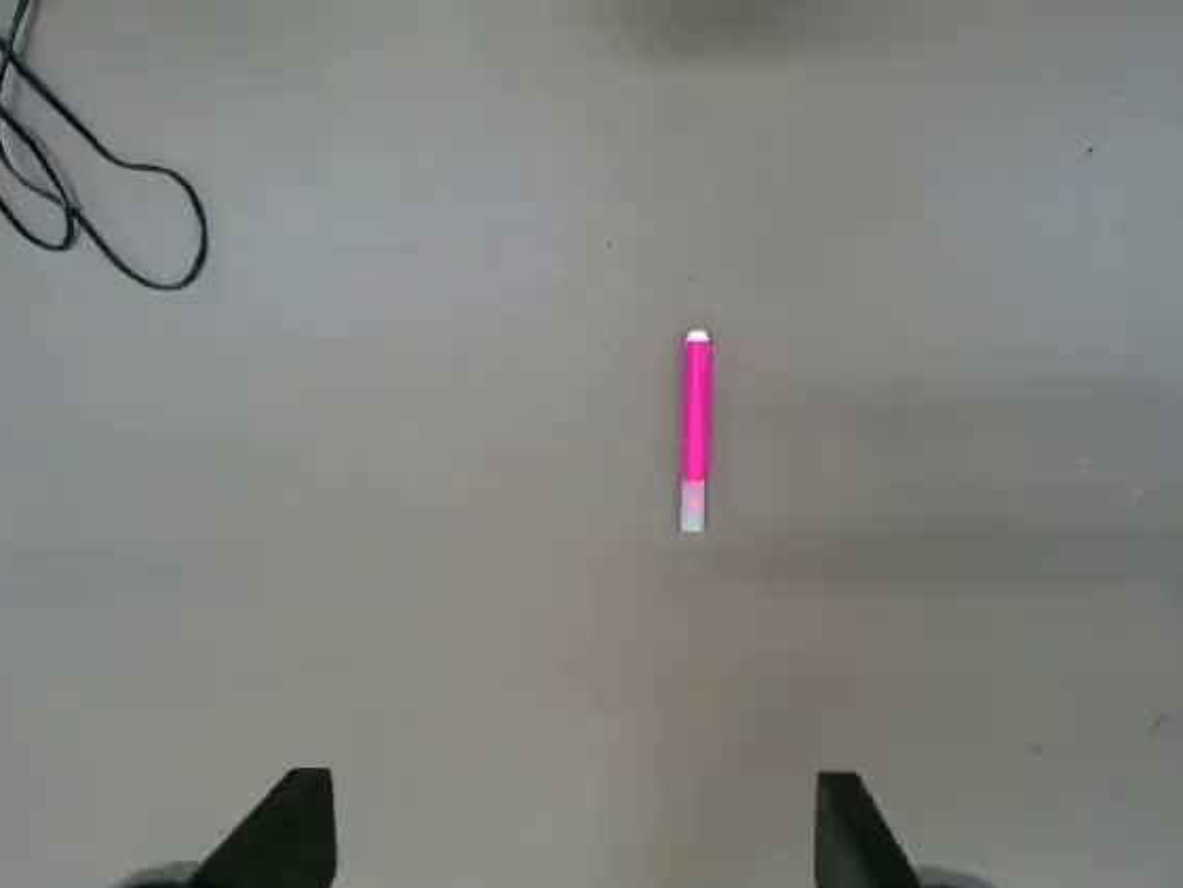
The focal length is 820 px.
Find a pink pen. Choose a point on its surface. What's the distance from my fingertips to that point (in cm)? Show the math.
Where the fingertips would meet: at (580, 783), depth ~ 15.6 cm
Pink pen: at (696, 342), depth ~ 52.9 cm
Ahead = object depth - fingertip depth = 52.9 - 15.6 = 37.3 cm
Right of the fingertips ~ 5.6 cm
Down from the fingertips ~ -16.4 cm
Distance = sqrt(ahead**2 + right**2 + down**2) = sqrt(37.3**2 + 5.6**2 + (-16.4)**2) = 41.1 cm
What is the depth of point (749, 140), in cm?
50.6
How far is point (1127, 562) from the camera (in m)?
0.56
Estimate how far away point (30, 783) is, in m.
0.64
